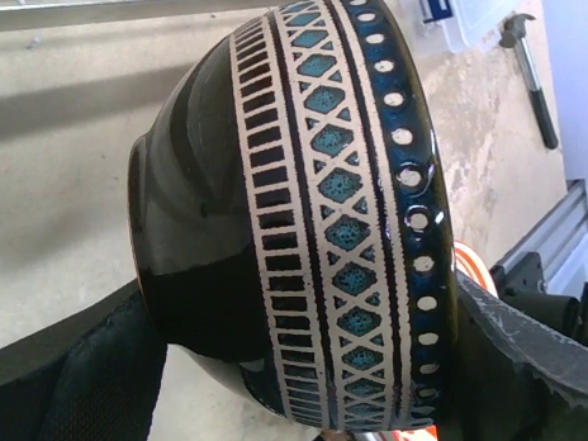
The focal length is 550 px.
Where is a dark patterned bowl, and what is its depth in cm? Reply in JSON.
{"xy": [293, 224], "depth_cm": 9.6}
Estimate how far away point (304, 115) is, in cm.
9.8
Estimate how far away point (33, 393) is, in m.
0.078
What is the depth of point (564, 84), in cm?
67.6
